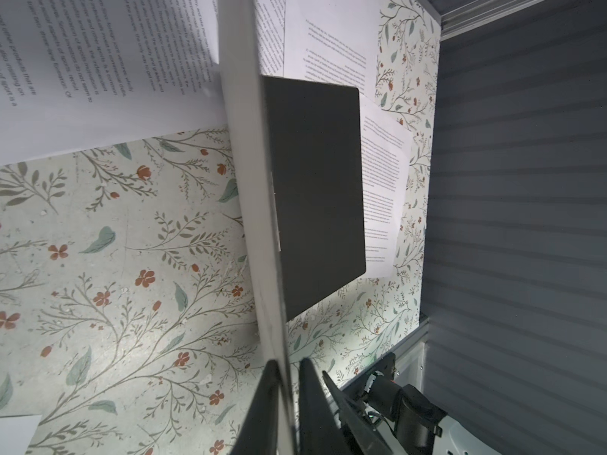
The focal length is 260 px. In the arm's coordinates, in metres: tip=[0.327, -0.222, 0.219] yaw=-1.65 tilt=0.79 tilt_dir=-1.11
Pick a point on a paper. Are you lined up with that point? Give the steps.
Paper: at (0, 435)
Spot straight below the gripper: (147, 269)
Offset right in the image ~ -0.103 m
Offset up in the image ~ -0.102 m
Image right, in the arm's axes = (cos(yaw), sin(yaw)) = (cos(-1.65), sin(-1.65)) = (-0.079, -0.997)
Image up, in the arm's axes = (-sin(yaw), cos(yaw)) = (0.997, -0.079)
Move = offset right * image right + offset up * image up = -0.103 * (-0.079, -0.997) + (-0.102) * (0.997, -0.079) = (-0.094, 0.111) m
Target = tip + move = (0.327, -0.222) + (-0.094, 0.111) = (0.233, -0.111) m
Length of the move = sqrt((-0.094)**2 + 0.111**2) = 0.145 m
Lined up (within 0.02 m)? 0.145 >= 0.02, so no
